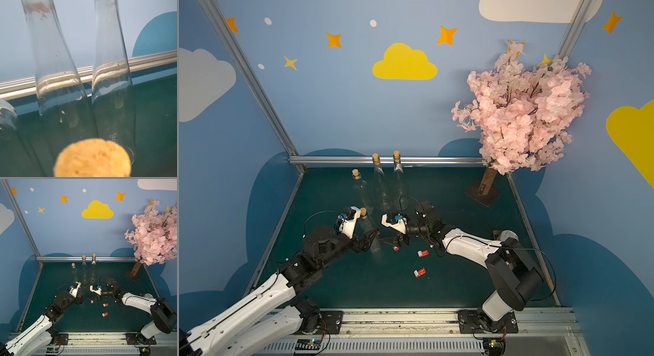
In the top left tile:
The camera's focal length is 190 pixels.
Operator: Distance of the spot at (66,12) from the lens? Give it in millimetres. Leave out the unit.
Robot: 533
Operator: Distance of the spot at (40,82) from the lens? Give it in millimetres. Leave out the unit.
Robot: 252
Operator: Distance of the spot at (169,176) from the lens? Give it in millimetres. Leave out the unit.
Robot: 333
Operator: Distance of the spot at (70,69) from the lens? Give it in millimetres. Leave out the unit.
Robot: 247
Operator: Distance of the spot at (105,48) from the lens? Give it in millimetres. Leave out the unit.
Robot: 274
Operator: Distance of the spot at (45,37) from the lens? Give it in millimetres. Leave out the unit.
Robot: 235
